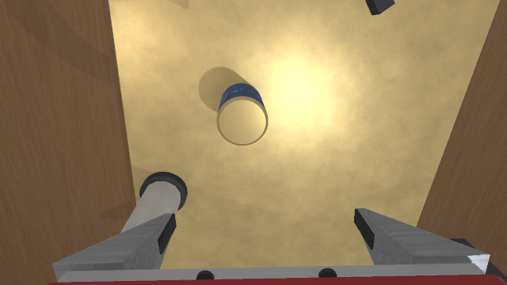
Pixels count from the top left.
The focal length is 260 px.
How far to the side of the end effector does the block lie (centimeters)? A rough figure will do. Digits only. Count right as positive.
18
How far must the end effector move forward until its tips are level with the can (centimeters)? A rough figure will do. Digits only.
25
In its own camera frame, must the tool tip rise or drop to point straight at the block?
up
